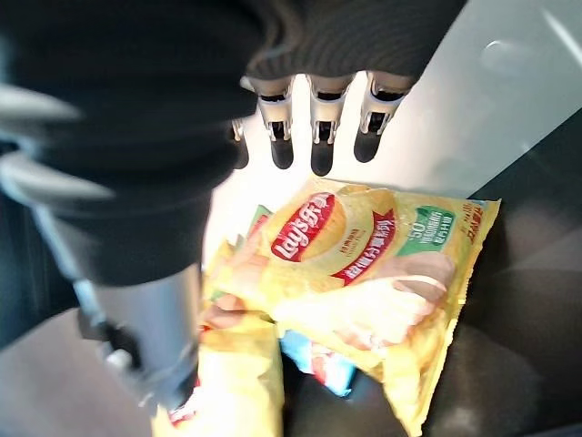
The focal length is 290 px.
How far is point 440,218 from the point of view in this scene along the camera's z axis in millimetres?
261

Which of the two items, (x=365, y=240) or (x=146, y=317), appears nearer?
(x=146, y=317)

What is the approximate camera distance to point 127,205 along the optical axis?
62 mm

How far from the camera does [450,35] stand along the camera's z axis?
1.196 ft

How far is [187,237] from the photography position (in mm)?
80

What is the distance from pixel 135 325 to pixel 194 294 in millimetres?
21

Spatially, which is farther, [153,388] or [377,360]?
[377,360]

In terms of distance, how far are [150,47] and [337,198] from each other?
262 mm

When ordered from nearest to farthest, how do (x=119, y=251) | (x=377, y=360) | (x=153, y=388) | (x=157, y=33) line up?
(x=157, y=33)
(x=119, y=251)
(x=153, y=388)
(x=377, y=360)

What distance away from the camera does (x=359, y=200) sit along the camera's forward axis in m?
0.287

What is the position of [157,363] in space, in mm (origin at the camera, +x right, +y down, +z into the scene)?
(-49, 53, 117)

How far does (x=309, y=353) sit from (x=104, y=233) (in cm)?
26.6

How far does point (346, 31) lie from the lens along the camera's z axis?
7.0cm

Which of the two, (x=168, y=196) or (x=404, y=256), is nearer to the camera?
(x=168, y=196)

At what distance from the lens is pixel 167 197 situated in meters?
0.065

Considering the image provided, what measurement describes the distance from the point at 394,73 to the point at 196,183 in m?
0.069

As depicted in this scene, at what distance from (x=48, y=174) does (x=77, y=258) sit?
0.025 m

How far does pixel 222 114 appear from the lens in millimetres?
62

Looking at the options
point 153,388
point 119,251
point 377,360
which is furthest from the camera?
point 377,360

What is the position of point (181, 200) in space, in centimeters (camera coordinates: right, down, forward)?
(-2.3, -0.7, 6.8)

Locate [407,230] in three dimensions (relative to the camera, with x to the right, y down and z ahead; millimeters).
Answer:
(119, -1, 261)

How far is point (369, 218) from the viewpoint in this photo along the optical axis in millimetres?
277

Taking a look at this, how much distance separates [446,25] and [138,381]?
16.1 cm
